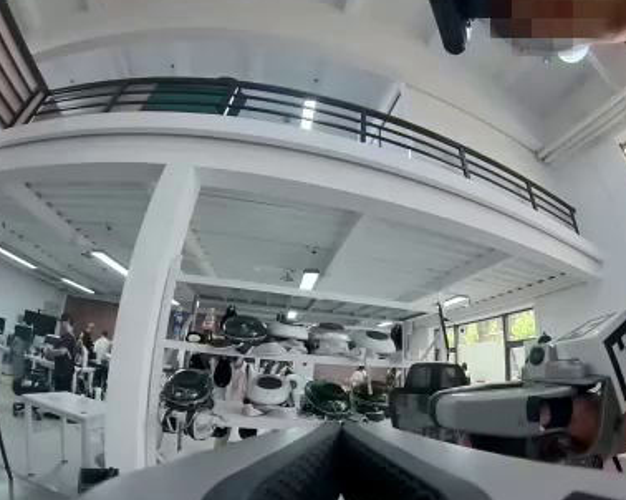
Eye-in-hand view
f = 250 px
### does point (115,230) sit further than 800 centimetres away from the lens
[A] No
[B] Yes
A

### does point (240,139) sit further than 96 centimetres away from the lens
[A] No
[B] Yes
B

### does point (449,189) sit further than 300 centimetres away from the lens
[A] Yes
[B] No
B

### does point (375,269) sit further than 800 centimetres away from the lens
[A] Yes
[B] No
B

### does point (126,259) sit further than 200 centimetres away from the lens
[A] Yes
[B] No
A

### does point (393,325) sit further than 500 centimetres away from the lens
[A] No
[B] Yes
A

